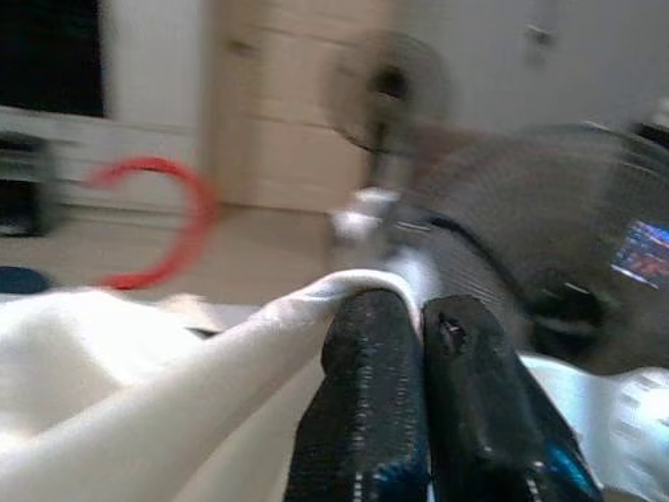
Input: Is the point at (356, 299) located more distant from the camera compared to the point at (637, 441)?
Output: nope
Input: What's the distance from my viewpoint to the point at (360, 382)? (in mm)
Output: 65
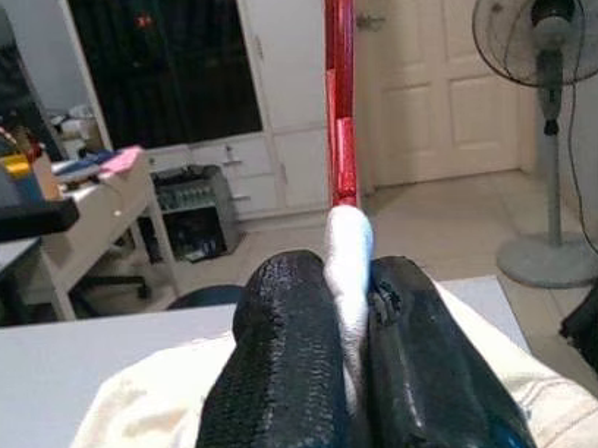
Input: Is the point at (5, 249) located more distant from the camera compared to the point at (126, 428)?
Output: yep
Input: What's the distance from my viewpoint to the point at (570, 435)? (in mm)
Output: 401
